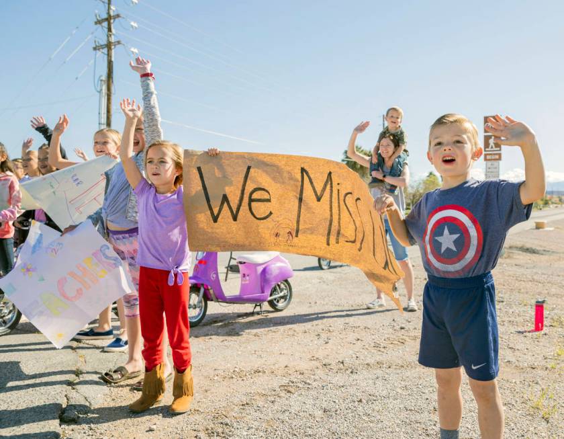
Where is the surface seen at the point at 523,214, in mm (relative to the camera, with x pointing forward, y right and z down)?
(2246, 1143, -25)

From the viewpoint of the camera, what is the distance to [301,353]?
4.50m

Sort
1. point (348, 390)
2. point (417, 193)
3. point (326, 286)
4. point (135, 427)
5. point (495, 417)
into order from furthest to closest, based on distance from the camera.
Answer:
1. point (417, 193)
2. point (326, 286)
3. point (348, 390)
4. point (135, 427)
5. point (495, 417)

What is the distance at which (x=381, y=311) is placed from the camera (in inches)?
239

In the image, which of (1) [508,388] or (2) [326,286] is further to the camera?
(2) [326,286]

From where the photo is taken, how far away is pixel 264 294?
19.5ft

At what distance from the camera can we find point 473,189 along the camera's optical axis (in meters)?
2.38

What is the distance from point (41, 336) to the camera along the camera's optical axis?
198 inches

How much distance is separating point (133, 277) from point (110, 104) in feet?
67.1

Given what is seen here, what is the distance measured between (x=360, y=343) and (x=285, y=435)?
202 cm

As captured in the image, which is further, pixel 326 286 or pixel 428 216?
pixel 326 286

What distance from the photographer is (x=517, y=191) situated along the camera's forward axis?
2.21 metres

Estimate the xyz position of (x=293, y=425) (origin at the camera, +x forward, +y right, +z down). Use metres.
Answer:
(3.01, 0.07, 1.30)

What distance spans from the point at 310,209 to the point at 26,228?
438 cm

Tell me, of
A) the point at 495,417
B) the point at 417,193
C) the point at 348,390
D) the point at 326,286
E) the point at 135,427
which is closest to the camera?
the point at 495,417

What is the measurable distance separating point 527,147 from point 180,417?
104 inches

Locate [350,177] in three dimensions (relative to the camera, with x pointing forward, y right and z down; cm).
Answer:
(350, 50, -31)

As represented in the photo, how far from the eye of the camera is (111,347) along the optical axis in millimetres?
4441

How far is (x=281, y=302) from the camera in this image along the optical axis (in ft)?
21.1

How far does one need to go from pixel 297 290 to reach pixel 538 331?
146 inches

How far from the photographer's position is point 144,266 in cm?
329

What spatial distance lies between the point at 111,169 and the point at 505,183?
320cm

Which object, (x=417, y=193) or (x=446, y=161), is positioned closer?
(x=446, y=161)
